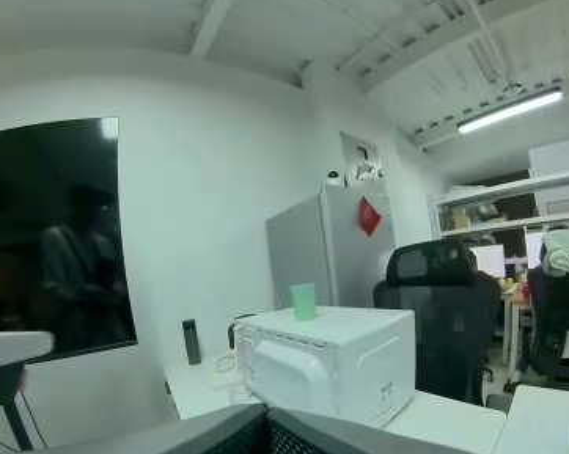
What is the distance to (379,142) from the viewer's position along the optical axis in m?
2.158

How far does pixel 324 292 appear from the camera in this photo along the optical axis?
3.443 ft

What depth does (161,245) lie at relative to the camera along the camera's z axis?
3.715 ft

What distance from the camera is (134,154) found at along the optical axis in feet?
3.854

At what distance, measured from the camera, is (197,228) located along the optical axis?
49.87 inches

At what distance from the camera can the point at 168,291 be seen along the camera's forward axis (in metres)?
1.090

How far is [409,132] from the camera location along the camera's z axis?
10.767 ft

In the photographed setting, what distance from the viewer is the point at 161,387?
0.915m

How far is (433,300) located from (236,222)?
109.0 cm

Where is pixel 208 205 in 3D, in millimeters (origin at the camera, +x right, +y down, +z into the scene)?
(-429, -135, 1339)

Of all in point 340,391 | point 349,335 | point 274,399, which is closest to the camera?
point 340,391

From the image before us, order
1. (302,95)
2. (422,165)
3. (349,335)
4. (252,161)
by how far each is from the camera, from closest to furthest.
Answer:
(349,335), (252,161), (302,95), (422,165)

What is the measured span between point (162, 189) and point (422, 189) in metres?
3.160

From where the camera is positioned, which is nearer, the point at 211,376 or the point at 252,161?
the point at 211,376

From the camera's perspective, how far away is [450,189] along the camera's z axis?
373.5cm

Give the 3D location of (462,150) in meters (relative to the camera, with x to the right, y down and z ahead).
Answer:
(2.616, -1.269, 3.192)

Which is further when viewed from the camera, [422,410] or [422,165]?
[422,165]

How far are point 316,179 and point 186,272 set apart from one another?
1191 millimetres

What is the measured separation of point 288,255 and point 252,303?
0.364m

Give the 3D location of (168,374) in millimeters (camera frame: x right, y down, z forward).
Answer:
(-519, 633, 839)

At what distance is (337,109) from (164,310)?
1894 mm

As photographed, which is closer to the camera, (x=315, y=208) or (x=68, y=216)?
(x=68, y=216)

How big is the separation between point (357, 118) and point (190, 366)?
7.254 feet
